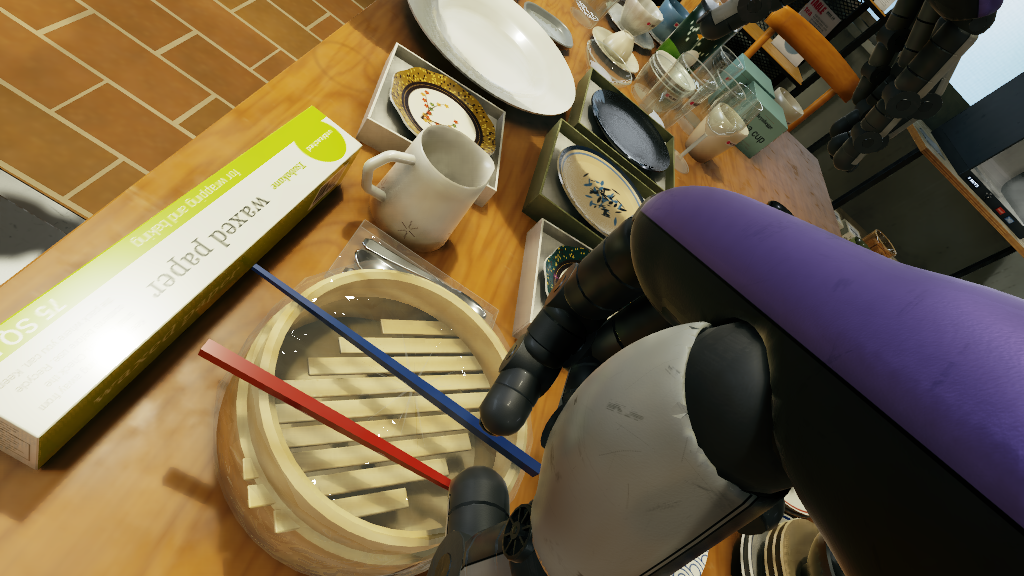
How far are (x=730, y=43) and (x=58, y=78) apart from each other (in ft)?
10.410

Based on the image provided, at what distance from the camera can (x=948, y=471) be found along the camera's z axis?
0.255 ft

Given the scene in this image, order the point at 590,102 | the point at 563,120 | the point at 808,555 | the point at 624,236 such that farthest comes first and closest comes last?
1. the point at 590,102
2. the point at 563,120
3. the point at 808,555
4. the point at 624,236

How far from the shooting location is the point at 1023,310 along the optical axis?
0.092 metres

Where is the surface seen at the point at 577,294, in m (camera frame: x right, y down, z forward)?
(0.031, 0.003, 0.264)

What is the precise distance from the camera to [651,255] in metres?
0.181

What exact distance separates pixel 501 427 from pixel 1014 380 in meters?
0.217

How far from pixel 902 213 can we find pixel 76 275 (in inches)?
173.69

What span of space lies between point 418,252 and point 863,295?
45.2cm

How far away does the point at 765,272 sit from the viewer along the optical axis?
129 mm

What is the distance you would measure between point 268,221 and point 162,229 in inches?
2.57

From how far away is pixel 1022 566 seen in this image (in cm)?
6.9

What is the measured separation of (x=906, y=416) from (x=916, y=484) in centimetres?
1.0

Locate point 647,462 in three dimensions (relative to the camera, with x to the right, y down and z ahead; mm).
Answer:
(31, 40, 127)

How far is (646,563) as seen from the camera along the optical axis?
0.140 m

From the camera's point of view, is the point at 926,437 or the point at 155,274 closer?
the point at 926,437

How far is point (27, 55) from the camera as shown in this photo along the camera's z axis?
115.1 centimetres

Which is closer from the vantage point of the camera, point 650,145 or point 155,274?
point 155,274

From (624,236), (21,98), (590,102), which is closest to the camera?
(624,236)

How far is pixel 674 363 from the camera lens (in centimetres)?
12.8

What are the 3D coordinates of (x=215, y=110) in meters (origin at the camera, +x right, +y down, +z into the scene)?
(-0.718, -0.430, 1.356)

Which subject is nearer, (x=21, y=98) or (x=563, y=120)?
(x=563, y=120)

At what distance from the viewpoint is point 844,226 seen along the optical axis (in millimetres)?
3221
